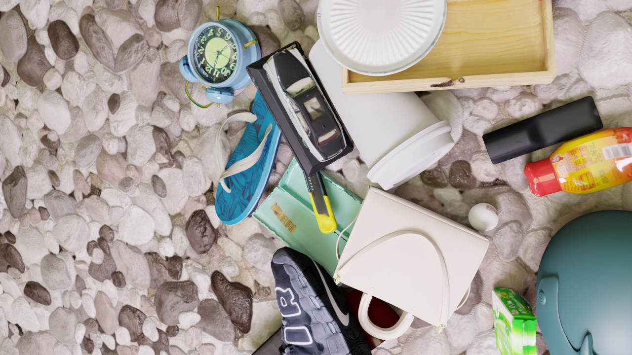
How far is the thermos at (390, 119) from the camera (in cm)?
63.7
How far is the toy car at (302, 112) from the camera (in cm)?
66.1
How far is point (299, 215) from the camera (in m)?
0.71
